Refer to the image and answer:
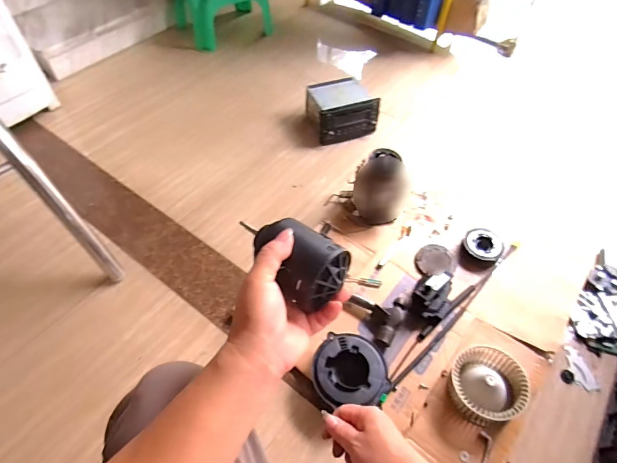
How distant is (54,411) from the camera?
0.809 m

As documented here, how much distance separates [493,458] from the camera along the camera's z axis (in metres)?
0.756

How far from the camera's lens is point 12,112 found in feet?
4.285

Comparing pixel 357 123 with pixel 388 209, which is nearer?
pixel 388 209

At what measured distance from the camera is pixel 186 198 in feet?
3.866

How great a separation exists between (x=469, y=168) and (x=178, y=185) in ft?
3.163

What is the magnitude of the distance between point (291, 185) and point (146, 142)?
1.847ft

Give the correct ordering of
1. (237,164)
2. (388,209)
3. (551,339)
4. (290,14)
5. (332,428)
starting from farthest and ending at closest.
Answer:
(290,14) → (237,164) → (388,209) → (551,339) → (332,428)

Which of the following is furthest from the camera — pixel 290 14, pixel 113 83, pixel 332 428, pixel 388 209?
pixel 290 14

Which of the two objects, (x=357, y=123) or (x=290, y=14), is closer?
(x=357, y=123)

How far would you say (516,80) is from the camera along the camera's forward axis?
1.687 metres

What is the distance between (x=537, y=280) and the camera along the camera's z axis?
1000 mm

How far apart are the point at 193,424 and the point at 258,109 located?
51.17 inches

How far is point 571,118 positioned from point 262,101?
120.2 cm

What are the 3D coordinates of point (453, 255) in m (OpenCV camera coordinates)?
(0.387, 0.063, 1.041)

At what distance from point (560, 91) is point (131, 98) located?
1.733 meters

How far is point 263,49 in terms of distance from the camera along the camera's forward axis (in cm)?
174.3

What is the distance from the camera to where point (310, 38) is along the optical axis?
5.736 feet

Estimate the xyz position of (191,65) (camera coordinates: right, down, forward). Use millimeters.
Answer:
(-502, -714, 1676)

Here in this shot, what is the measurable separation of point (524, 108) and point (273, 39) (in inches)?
43.99

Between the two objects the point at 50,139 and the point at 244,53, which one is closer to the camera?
the point at 50,139

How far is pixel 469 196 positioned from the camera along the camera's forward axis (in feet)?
3.892

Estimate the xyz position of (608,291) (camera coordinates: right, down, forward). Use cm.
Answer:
(75.8, 15.3, 98.6)
